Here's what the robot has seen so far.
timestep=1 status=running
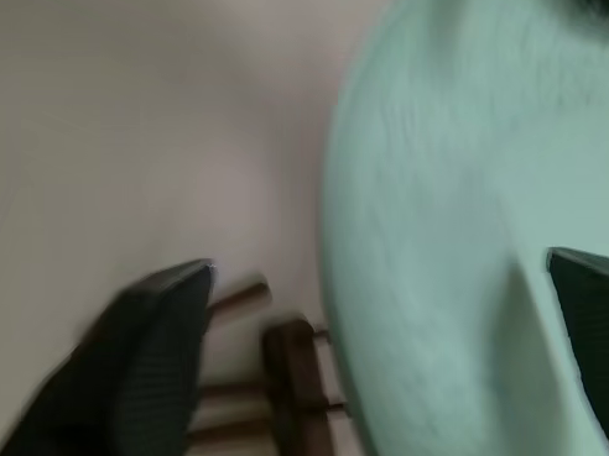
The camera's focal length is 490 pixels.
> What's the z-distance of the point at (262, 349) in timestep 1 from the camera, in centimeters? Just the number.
26.4
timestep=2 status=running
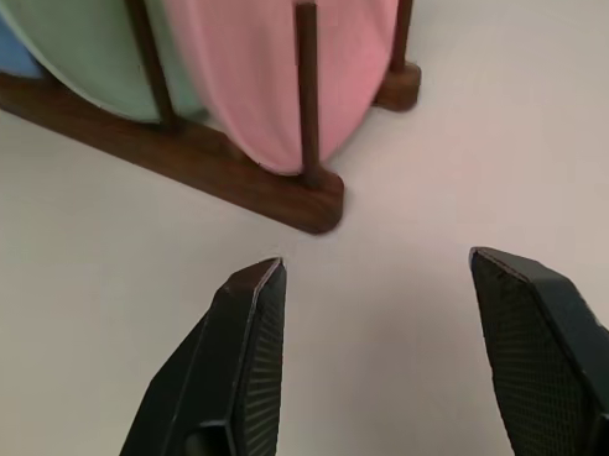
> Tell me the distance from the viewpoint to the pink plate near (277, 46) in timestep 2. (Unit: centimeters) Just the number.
18.9
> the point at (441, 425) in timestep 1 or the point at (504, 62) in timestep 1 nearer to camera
point at (441, 425) in timestep 1
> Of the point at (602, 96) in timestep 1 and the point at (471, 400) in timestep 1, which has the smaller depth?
point at (471, 400) in timestep 1
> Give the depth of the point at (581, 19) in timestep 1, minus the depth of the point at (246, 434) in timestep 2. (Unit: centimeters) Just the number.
6.7
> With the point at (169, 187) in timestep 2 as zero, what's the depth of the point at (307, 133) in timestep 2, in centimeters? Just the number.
-5.2
